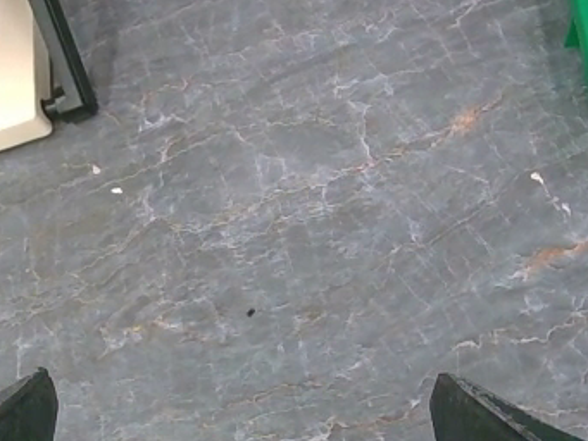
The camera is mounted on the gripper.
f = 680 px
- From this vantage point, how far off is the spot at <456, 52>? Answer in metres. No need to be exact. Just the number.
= 0.45
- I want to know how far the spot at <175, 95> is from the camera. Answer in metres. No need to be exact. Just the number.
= 0.48
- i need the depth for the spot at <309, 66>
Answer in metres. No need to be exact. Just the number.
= 0.47
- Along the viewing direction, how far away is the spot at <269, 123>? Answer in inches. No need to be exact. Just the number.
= 18
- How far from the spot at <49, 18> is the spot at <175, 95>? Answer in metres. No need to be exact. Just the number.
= 0.10
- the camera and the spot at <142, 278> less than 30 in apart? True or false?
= true
